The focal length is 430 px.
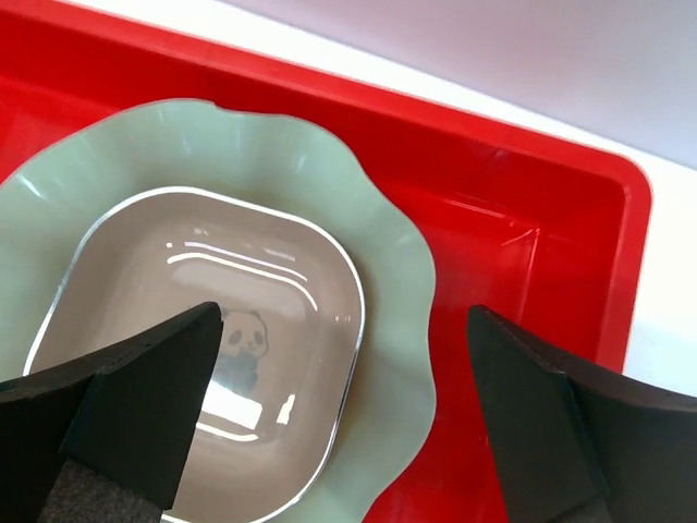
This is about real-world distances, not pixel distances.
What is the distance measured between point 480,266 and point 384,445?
123mm

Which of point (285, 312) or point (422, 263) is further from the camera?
point (285, 312)

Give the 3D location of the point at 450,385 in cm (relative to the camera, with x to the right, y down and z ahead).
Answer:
(5.4, 7.4, 24.9)

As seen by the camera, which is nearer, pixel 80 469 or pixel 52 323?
pixel 80 469

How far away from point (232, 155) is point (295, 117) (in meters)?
0.036

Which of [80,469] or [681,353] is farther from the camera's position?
[681,353]

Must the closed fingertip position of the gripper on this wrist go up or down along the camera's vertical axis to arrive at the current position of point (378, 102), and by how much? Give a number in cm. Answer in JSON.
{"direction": "up", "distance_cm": 8.9}

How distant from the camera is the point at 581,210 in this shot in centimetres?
21.9

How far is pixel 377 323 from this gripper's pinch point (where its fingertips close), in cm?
5.2

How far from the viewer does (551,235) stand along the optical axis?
250 millimetres

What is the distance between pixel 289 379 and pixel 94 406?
5.31 inches

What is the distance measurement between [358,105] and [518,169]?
83 millimetres

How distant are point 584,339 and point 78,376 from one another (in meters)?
0.195

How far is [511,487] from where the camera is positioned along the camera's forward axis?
0.106 meters

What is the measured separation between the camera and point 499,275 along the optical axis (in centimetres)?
26.0

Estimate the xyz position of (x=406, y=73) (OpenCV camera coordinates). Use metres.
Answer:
(0.031, -0.120, 0.276)

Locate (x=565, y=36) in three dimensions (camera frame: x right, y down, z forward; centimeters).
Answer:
(10.2, -10.9, 20.7)

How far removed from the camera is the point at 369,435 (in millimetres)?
191

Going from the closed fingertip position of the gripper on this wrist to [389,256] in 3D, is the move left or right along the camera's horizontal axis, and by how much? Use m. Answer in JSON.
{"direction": "right", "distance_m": 0.020}

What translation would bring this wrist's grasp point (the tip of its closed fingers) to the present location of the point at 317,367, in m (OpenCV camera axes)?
(-0.014, 0.033, 0.055)

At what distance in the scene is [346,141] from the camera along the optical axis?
222 millimetres

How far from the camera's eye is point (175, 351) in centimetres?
11.3

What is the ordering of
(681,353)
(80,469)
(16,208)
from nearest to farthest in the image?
(80,469), (16,208), (681,353)

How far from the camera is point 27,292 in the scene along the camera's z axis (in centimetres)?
19.5

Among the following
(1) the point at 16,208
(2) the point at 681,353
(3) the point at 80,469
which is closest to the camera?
(3) the point at 80,469

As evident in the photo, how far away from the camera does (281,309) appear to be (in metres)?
0.216

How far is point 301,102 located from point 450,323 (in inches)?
5.85
